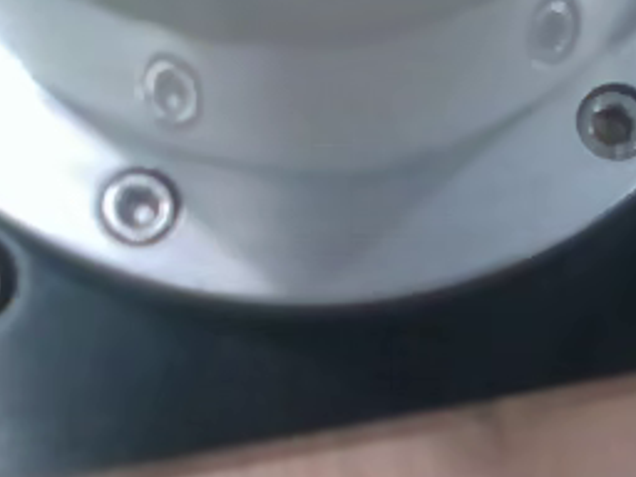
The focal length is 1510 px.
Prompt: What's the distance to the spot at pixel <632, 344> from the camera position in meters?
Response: approximately 0.175 meters

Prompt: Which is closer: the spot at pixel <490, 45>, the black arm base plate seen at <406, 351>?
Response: the spot at pixel <490, 45>

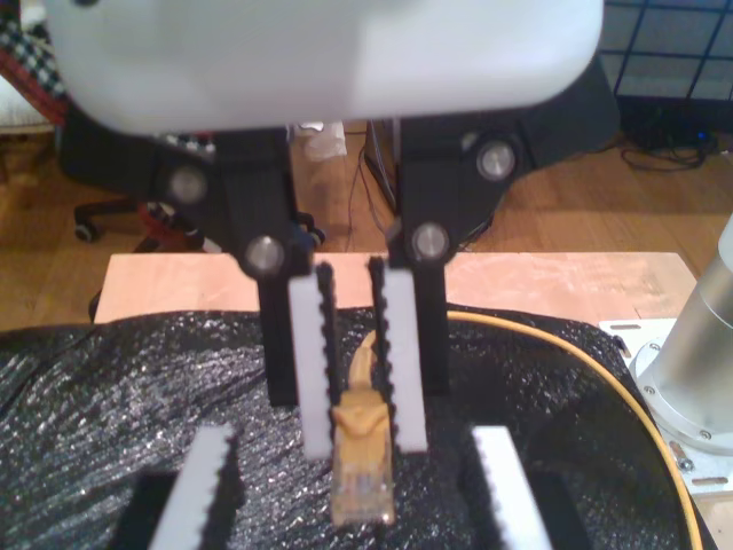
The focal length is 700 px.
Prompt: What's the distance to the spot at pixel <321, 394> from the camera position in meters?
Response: approximately 0.150 meters

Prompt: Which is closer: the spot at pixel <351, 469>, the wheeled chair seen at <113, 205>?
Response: the spot at pixel <351, 469>

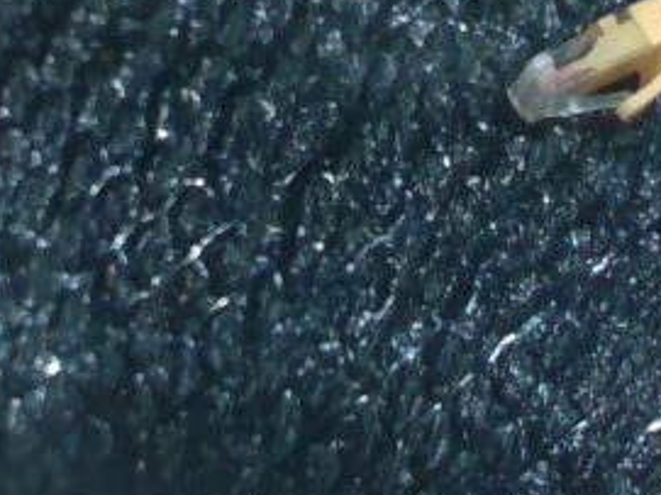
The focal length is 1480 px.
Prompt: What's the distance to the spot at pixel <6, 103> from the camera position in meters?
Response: approximately 0.234 meters

